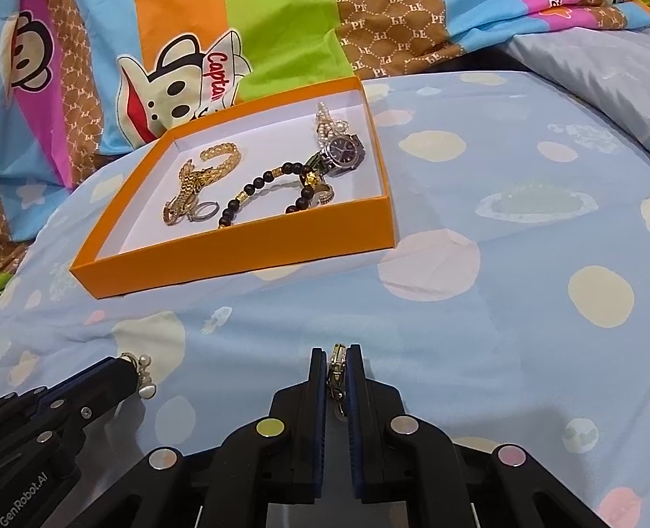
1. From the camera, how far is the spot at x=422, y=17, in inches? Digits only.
13.1
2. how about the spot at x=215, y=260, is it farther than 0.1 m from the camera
yep
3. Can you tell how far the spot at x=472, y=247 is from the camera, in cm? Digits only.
15.7
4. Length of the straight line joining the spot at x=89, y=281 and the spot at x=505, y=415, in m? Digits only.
0.244
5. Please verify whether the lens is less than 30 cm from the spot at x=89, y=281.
yep
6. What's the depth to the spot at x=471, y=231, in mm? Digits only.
164
